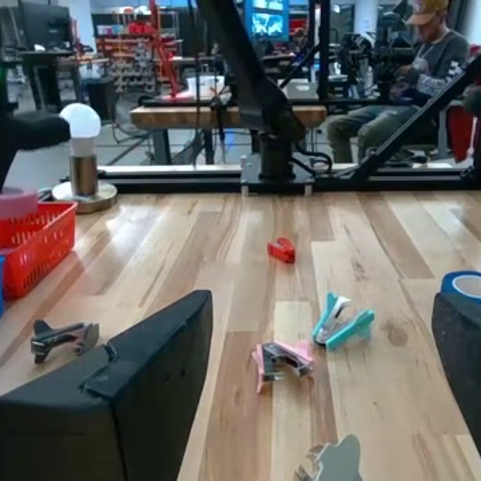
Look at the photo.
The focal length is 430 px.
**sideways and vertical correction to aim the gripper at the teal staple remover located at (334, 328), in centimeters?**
3cm to the right, 15cm down

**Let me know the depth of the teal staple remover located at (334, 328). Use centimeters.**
39cm

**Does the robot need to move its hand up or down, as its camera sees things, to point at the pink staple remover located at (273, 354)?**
down

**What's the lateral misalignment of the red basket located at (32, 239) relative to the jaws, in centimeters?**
28cm to the left

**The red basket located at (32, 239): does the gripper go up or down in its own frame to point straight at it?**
down

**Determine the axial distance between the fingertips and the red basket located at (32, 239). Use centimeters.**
33cm

